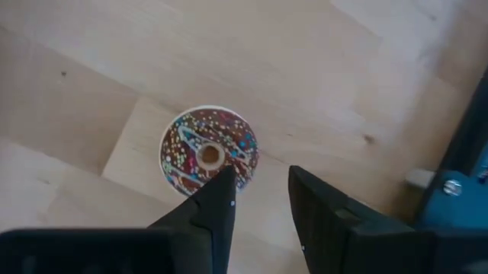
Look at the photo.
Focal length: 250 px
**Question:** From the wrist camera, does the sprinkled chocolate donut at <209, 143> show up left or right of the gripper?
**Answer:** left

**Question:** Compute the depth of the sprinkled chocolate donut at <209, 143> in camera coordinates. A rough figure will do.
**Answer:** approx. 13cm

